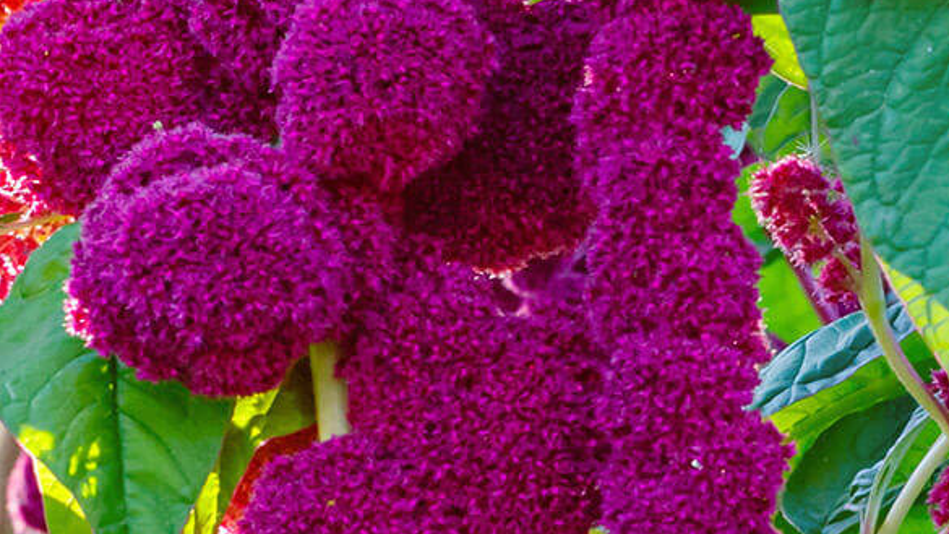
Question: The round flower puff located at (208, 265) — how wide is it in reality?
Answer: 39 mm.

